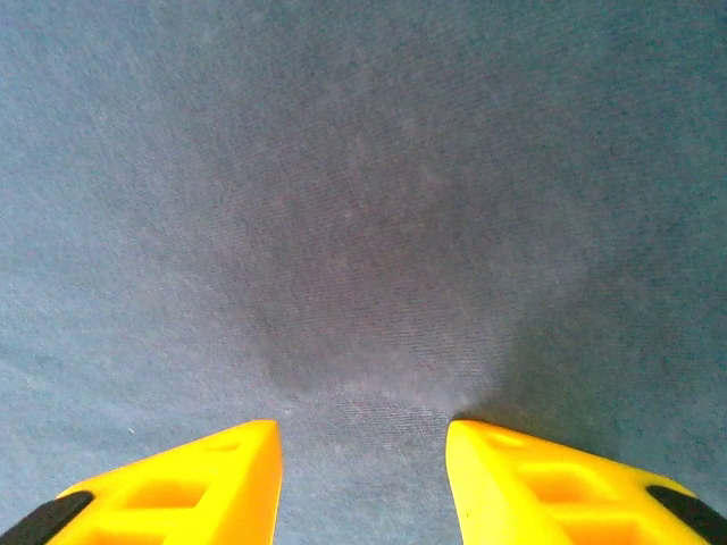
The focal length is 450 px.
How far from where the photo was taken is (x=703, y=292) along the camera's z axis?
6.2cm

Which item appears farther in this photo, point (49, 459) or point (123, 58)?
point (49, 459)

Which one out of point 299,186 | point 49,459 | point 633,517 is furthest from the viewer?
point 49,459

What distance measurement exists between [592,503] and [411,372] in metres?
0.037

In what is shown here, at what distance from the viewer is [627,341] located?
0.069m

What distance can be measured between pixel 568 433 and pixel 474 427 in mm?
17

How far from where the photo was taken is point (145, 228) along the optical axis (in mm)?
96

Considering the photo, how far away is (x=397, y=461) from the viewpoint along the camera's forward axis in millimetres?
100

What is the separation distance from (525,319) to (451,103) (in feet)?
0.120

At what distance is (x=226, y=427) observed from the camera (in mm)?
118

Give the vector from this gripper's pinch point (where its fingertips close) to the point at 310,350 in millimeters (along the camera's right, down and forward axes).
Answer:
(-12, -19, 2)

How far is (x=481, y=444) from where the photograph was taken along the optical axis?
0.076 m

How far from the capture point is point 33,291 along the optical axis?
12.2 centimetres

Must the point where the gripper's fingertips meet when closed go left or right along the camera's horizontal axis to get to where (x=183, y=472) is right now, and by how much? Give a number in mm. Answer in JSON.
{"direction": "left", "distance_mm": 29}

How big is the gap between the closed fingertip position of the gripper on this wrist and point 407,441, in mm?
10

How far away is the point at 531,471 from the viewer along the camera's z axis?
0.228ft

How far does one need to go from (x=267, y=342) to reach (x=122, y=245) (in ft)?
0.132

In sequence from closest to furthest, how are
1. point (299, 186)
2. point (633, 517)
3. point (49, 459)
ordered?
point (633, 517)
point (299, 186)
point (49, 459)

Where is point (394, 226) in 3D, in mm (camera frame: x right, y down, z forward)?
(6, -8, 75)

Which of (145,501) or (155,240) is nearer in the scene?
(145,501)

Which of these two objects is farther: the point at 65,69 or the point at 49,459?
the point at 49,459

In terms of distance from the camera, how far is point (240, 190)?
8.3 cm

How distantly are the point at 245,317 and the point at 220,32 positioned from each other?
5.5 centimetres

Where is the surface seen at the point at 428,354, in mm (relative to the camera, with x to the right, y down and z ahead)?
(13, 15, 84)

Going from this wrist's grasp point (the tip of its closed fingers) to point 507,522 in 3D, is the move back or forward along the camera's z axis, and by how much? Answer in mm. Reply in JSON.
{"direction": "back", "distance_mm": 33}

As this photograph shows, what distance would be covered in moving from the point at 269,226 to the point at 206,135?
0.020 metres

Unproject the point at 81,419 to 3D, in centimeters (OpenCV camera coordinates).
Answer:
(-9.1, 4.8, 14.5)
